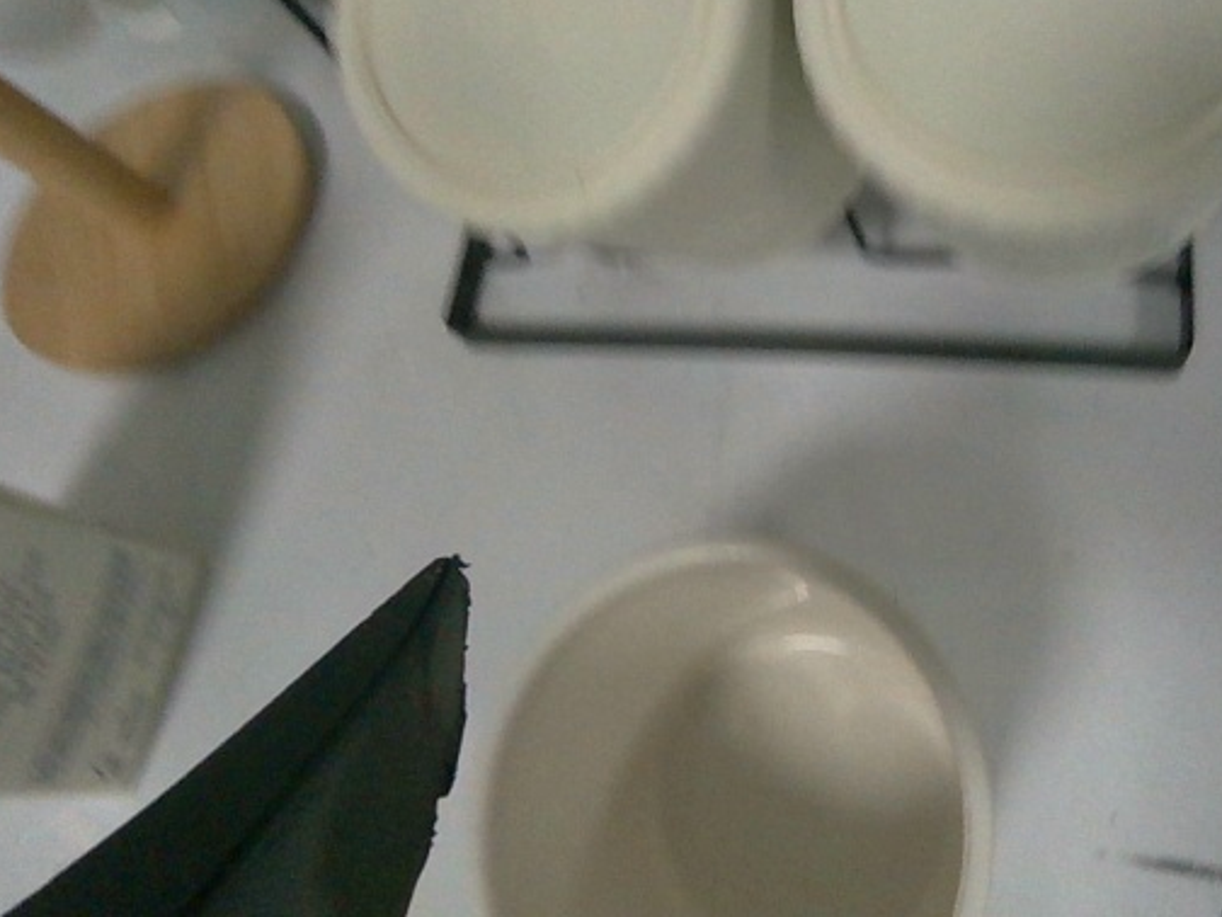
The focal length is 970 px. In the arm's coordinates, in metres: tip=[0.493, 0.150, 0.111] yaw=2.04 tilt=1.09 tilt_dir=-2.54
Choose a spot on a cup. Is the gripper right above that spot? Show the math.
Cup: at (735, 741)
Going straight down, the gripper lands at: (933, 770)
Offset right in the image ≈ -0.050 m
Offset up in the image ≈ 0.008 m
Image right, in the arm's axes = (cos(yaw), sin(yaw)) = (cos(2.04), sin(2.04)) = (-0.452, 0.892)
Image up, in the arm's axes = (-sin(yaw), cos(yaw)) = (-0.892, -0.452)
Move = offset right × image right + offset up × image up = -0.050 × (-0.452, 0.892) + 0.008 × (-0.892, -0.452) = (0.015, -0.048) m
New position = tip + move = (0.493, 0.150) + (0.015, -0.048) = (0.508, 0.102) m
Distance to move = √(0.015² + (-0.048)²) = 0.050 m
Lined up (within 0.02 m)? 0.050 ≥ 0.02, so no
